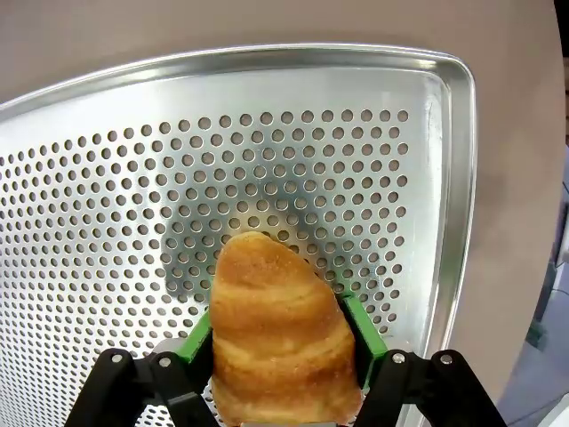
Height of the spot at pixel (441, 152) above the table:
0.0cm
